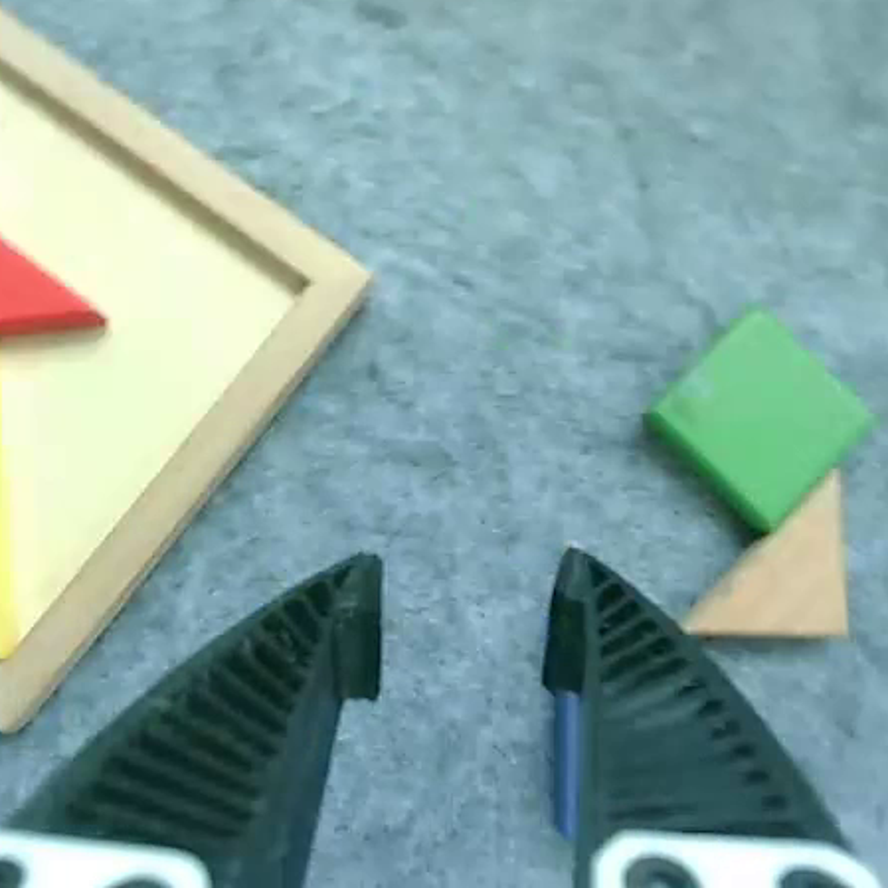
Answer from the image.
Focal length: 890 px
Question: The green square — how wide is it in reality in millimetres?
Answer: 35 millimetres

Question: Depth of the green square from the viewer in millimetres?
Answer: 190 millimetres

